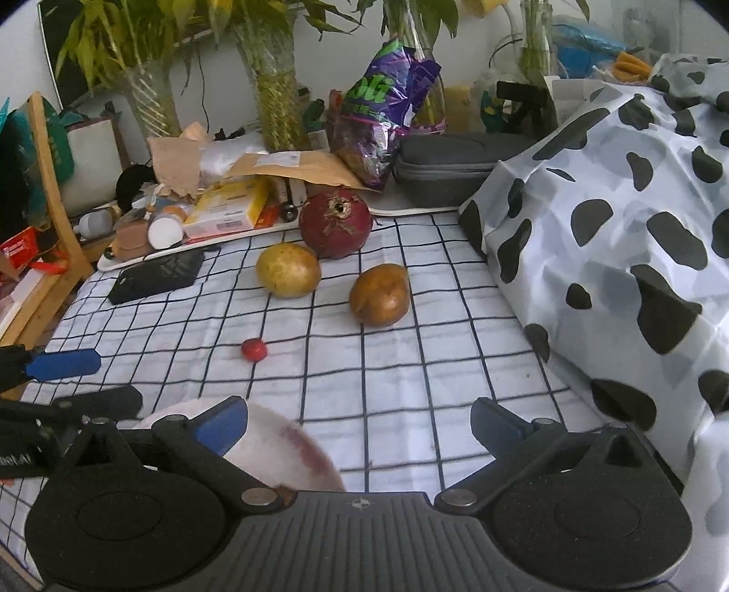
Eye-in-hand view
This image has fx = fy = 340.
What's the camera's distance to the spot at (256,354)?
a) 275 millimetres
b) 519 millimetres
a
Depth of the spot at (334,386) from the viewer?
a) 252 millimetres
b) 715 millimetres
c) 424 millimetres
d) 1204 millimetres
a
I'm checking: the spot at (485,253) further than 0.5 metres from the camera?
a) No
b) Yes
a
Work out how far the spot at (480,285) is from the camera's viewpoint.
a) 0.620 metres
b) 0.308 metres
b
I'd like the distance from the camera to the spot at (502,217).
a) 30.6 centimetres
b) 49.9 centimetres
a
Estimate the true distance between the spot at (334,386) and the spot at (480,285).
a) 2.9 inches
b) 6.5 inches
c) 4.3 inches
b
